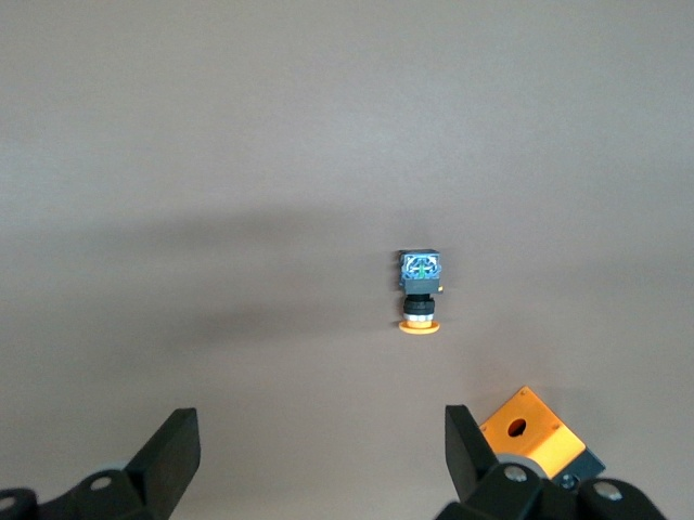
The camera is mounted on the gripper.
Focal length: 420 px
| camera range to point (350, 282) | 41.0 centimeters |
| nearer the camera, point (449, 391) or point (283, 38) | Point (283, 38) |
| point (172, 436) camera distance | 12.8 centimeters |
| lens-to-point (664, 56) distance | 38.3 centimeters |
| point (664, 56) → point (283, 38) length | 34.8 centimeters |
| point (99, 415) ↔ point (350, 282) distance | 29.0 centimeters |
